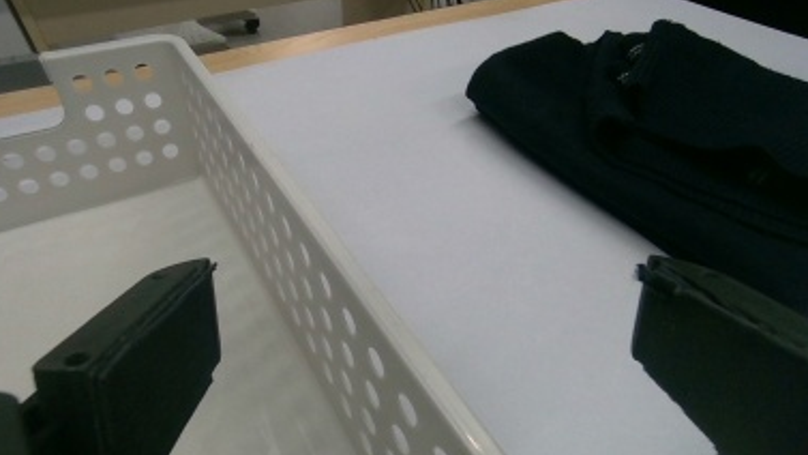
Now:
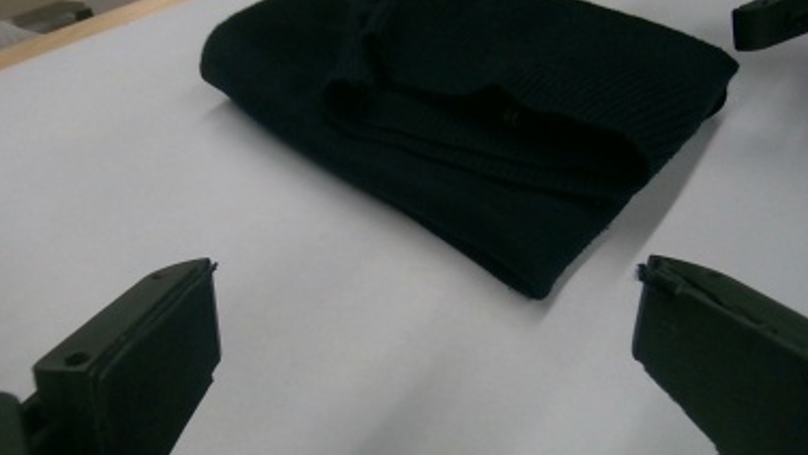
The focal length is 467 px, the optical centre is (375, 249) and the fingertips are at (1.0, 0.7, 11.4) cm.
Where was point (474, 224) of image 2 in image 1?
[729, 256]
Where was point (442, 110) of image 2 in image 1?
[688, 159]
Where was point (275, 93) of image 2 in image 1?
[542, 117]
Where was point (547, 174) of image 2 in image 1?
[799, 230]
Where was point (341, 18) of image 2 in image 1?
[587, 66]
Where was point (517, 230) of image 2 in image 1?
[774, 269]
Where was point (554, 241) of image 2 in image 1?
out of view
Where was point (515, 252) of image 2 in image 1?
[771, 286]
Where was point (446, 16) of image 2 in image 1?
[695, 80]
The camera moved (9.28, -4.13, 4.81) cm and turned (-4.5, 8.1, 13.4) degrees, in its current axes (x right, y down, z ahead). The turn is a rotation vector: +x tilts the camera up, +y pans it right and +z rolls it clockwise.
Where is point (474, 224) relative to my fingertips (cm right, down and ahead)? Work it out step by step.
Same point in image 1: (729, 256)
Lens distortion: small
With the camera's turn undone = (729, 256) rotated by (4.5, -8.1, -13.4) degrees = (626, 152)
Disparity in x = 626 - 474 = 152 px
Pixels from centre = 626 - 375 = 251 px
Depth = (focal length * move right - pixels from centre * move ahead) / disparity = (467 * 9.28 - 251 * 4.81) / 152 = (4333.76 - 1207.31) / 152 = 3126.45 / 152 = 20.6 cm
Right of the camera = (x - centre x) * depth / focal length = (474 - 375) * 20.6 / 467 = 4.4 cm
Down from the camera = (y - centre y) * depth / focal length = (224 - 249) * 20.6 / 467 = -1.1 cm
From the fingertips = (right, down, depth) - fingertips = (4.4, -1.1, 20.6) - (1.0, 0.7, 11.4) = (3.4, -1.8, 9.2) cm
Between the fingers? no
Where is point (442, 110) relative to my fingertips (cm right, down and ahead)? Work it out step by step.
Same point in image 1: (688, 159)
Lens distortion: small
With the camera's turn undone = (688, 159) rotated by (4.5, -8.1, -13.4) degrees = (575, 69)
Disparity in x = 575 - 442 = 133 px
Pixels from centre = 575 - 375 = 200 px
Depth = (focal length * move right - pixels from centre * move ahead) / disparity = (467 * 9.28 - 200 * 4.81) / 133 = (4333.76 - 962) / 133 = 3371.76 / 133 = 25.4 cm
Right of the camera = (x - centre x) * depth / focal length = (442 - 375) * 25.4 / 467 = 3.6 cm
Down from the camera = (y - centre y) * depth / focal length = (110 - 249) * 25.4 / 467 = -7.6 cm
From the fingertips = (right, down, depth) - fingertips = (3.6, -7.6, 25.4) - (1.0, 0.7, 11.4) = (2.6, -8.3, 14.0) cm
Between the fingers? no
